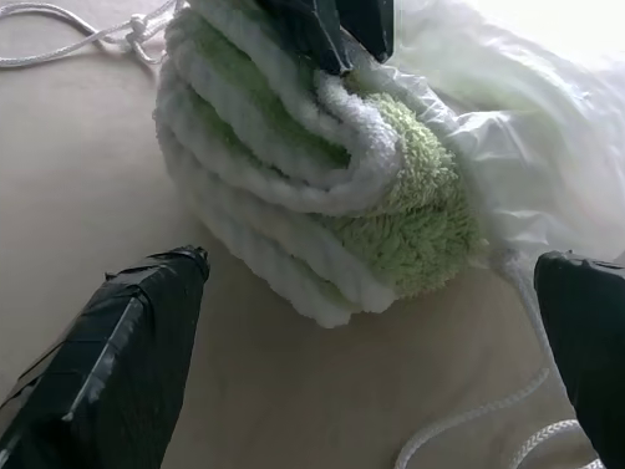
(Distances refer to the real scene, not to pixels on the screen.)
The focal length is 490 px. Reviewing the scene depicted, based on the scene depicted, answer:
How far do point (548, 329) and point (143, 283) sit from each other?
0.076 metres

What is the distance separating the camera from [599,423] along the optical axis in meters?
0.077

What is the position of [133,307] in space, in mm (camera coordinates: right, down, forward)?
(-26, 10, 70)

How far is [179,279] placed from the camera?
8.7cm

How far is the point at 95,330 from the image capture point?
6.5 centimetres

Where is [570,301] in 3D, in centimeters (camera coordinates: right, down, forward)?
(4.6, 1.2, 8.7)

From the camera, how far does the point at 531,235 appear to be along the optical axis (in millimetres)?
120

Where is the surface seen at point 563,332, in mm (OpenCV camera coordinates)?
(46, 18, 89)

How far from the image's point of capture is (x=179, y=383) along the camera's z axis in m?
0.084

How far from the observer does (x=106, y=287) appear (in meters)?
0.079

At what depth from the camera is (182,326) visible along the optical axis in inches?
3.38

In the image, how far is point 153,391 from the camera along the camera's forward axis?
2.83 inches

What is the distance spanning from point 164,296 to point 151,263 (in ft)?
0.048

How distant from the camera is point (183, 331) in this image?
8.7cm
